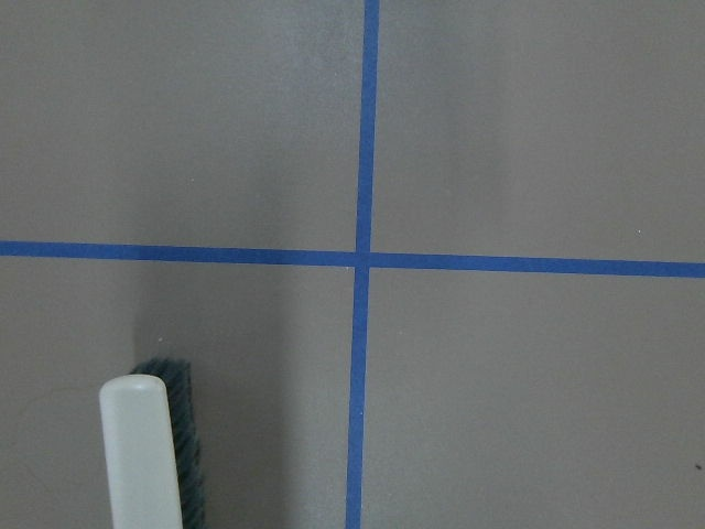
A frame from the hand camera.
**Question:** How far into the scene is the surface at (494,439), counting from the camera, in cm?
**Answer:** 33.8 centimetres

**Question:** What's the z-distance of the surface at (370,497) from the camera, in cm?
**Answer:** 33.8 centimetres

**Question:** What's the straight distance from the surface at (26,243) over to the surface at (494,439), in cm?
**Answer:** 33.5 centimetres

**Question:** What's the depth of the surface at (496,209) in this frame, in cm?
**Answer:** 33.7 centimetres

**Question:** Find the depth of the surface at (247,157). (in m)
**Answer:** 0.337 metres

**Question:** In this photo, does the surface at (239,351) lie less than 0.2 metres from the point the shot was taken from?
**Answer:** no

